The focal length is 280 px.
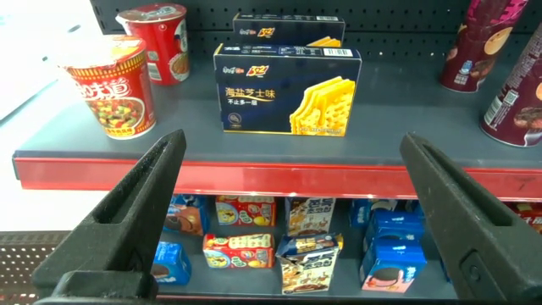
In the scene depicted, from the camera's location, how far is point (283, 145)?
0.331 metres

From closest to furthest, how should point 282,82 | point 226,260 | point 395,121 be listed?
point 282,82 < point 395,121 < point 226,260

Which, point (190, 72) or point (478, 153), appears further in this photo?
point (190, 72)

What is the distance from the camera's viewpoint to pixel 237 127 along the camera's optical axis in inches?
13.49

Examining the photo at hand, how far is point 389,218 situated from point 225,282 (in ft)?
1.254

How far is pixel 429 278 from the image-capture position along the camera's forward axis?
613 mm

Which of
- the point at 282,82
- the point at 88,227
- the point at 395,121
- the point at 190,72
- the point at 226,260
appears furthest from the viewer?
the point at 226,260

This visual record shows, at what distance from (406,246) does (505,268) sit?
540 millimetres

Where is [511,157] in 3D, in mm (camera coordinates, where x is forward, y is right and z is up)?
(328, 289, -2)

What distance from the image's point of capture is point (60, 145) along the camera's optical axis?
0.330 metres

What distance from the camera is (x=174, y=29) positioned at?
0.396m

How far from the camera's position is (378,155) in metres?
0.323

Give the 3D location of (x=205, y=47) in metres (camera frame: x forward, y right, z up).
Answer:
(0.512, -0.122, 0.202)

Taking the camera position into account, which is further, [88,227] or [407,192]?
[407,192]

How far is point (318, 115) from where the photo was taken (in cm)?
32.7

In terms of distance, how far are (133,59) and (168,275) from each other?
1.500 ft

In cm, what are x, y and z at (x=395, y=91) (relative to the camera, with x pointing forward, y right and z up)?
(44.3, 20.1, 10.3)

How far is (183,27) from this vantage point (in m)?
0.412

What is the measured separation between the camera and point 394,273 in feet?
1.777

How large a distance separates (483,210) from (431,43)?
1.757 ft

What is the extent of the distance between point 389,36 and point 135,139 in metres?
0.462

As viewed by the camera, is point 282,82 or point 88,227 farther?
point 282,82

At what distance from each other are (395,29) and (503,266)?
52.6 centimetres
